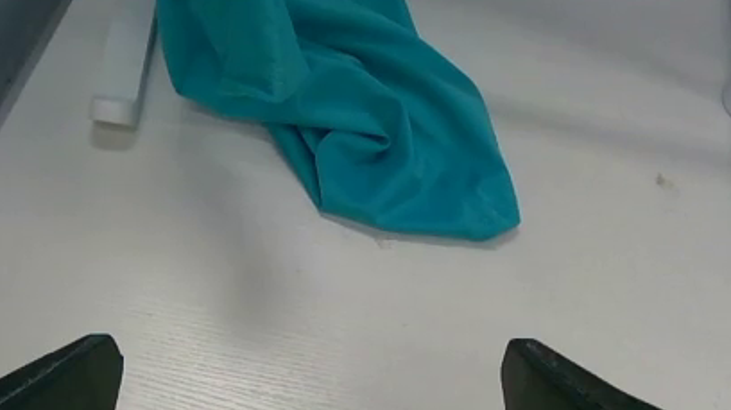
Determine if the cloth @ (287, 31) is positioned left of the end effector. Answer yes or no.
Yes.
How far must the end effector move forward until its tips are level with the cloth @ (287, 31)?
Approx. 20.0 cm.
